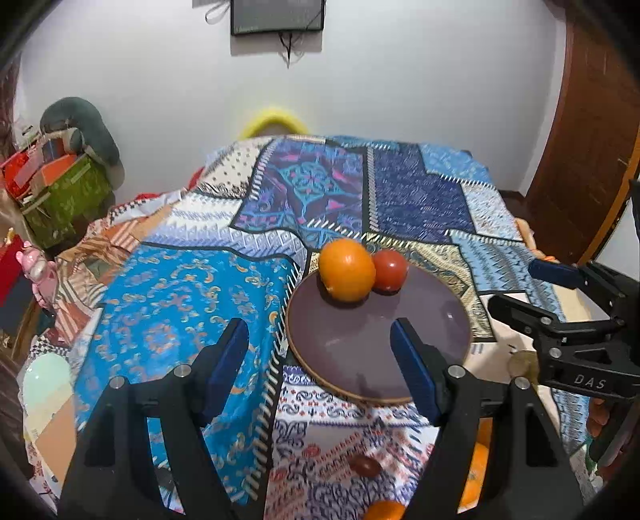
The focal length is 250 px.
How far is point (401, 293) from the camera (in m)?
0.28
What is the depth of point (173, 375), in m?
0.07
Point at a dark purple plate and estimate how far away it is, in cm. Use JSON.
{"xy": [360, 359], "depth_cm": 21.4}
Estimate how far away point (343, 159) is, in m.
0.46
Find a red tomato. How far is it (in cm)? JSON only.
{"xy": [389, 269], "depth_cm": 26.9}
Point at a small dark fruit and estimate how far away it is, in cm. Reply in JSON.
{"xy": [365, 466], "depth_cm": 13.8}
